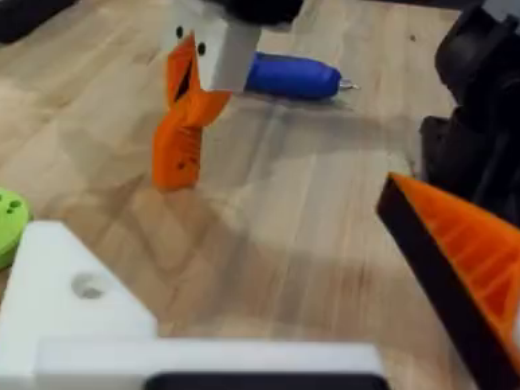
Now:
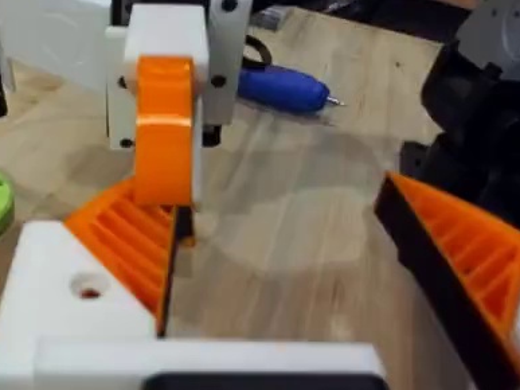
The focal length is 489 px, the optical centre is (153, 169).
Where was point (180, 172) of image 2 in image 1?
moved
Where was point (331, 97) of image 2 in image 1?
[343, 82]
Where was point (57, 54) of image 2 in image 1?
moved
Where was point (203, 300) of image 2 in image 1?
[226, 301]
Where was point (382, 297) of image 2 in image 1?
[411, 281]
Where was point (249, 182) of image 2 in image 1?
[265, 176]
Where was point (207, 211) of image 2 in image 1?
[225, 211]
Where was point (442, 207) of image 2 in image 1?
on the gripper
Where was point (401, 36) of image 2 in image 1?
[414, 9]
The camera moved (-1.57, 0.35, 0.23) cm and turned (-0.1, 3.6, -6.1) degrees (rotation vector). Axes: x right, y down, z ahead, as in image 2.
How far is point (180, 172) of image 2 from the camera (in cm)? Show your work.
In image 1: it moved, so can't triangulate
Estimated depth ≈ 13.8 cm
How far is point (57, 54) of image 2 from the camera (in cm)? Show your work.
In image 1: it moved, so can't triangulate
Estimated depth ≈ 27.9 cm
